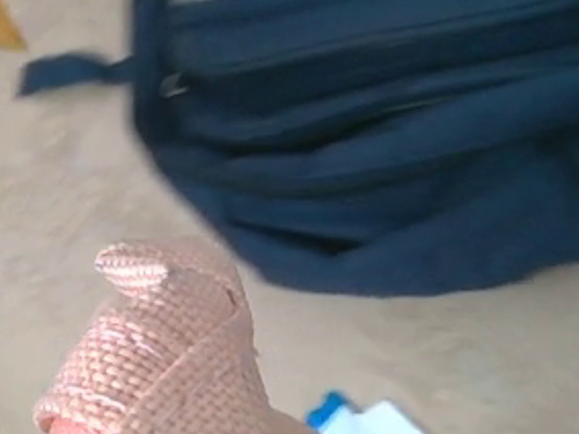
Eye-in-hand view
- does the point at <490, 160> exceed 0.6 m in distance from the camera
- nope
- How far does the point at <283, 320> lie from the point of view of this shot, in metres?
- 0.400 m.
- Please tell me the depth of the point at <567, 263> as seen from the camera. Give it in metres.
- Approximately 0.319 m.
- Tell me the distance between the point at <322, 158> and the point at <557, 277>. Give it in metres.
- 0.109 m or so.
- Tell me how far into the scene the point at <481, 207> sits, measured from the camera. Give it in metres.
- 0.305 m from the camera.
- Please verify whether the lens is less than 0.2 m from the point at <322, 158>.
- nope
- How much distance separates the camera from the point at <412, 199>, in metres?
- Approximately 0.318 m.
